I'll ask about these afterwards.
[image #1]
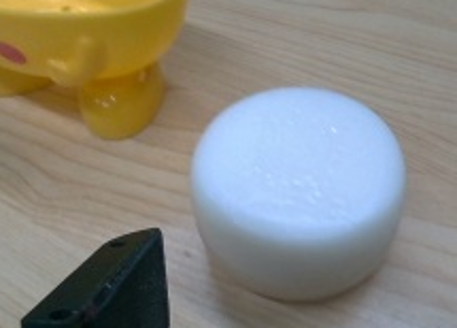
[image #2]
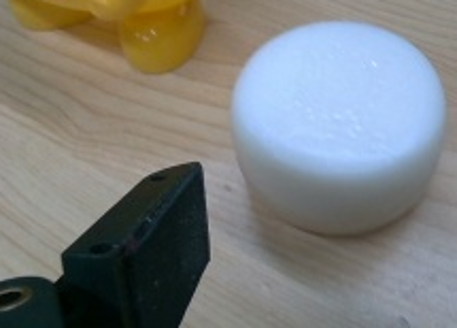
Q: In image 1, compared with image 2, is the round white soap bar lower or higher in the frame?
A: Lower
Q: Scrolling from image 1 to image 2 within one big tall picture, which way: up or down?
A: Down
